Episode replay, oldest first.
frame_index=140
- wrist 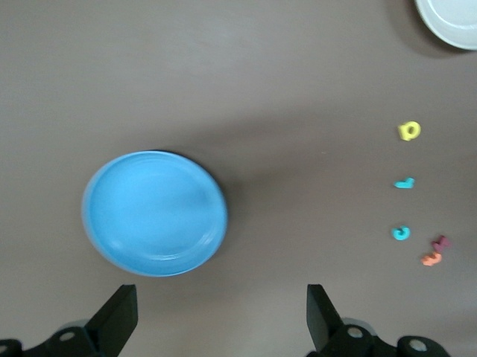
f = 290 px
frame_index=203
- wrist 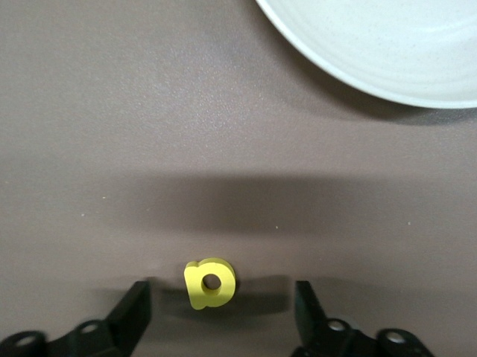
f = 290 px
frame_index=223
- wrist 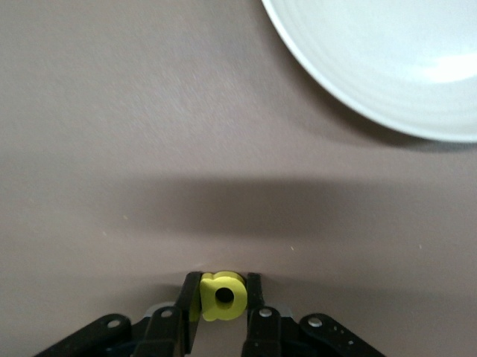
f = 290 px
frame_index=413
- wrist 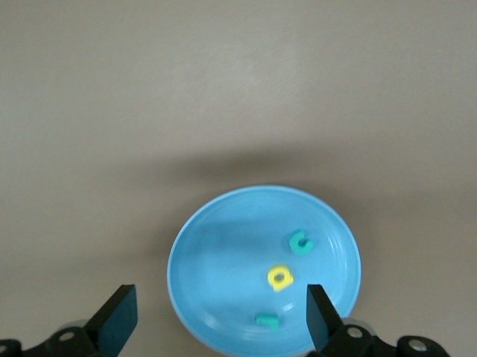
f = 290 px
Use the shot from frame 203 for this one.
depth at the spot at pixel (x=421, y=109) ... 147 millimeters
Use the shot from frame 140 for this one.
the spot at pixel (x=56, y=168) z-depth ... 406 millimeters
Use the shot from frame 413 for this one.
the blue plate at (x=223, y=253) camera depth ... 307 millimeters
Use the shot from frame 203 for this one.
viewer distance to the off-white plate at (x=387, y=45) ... 138 millimeters
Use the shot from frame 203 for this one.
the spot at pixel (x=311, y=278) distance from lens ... 157 millimeters
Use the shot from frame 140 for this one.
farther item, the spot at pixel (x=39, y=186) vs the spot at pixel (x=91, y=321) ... the spot at pixel (x=39, y=186)
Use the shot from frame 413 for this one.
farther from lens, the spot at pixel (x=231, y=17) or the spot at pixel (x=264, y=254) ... the spot at pixel (x=264, y=254)
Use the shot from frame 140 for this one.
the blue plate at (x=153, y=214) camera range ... 431 millimeters
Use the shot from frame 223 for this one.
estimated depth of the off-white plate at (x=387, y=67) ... 144 millimeters
